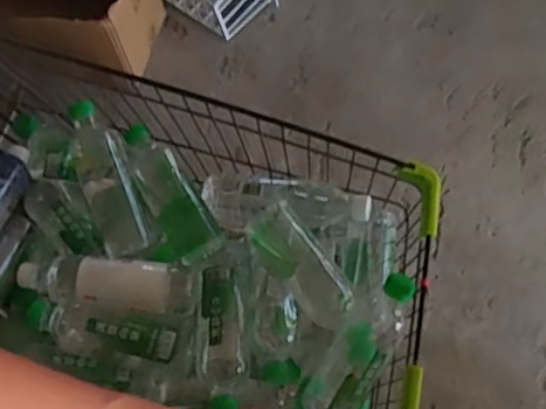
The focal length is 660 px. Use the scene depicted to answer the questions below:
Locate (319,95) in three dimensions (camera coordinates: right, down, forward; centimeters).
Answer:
(11.5, -27.0, 163.6)

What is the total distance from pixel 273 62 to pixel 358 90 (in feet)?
0.734

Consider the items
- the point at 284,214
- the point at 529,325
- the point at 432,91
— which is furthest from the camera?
the point at 432,91

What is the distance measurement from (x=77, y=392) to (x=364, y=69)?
52.25 inches

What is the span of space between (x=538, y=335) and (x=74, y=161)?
105.3 centimetres

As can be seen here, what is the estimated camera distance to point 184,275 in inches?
31.85

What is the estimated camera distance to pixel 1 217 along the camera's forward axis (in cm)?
82.5

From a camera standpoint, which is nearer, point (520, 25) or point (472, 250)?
point (472, 250)

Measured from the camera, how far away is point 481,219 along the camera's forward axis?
1511 millimetres

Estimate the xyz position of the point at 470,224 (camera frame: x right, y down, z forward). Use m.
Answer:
(0.445, 0.046, 1.507)

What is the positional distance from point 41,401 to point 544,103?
4.741ft

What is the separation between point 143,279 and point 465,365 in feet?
2.572

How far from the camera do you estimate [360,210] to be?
0.830 m

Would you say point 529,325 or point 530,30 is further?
point 530,30

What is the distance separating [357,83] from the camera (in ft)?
5.357

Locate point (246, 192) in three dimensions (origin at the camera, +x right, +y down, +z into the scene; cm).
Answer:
(-3.5, -1.6, 85.5)

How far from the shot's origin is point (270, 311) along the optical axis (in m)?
0.863

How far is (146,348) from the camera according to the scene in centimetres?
75.7

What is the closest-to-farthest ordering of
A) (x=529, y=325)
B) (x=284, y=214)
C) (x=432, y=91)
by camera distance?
(x=284, y=214), (x=529, y=325), (x=432, y=91)

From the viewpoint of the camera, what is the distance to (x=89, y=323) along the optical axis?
757 mm

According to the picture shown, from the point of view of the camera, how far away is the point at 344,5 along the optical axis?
170.4cm

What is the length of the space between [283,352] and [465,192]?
863mm

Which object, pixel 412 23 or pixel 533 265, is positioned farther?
pixel 412 23
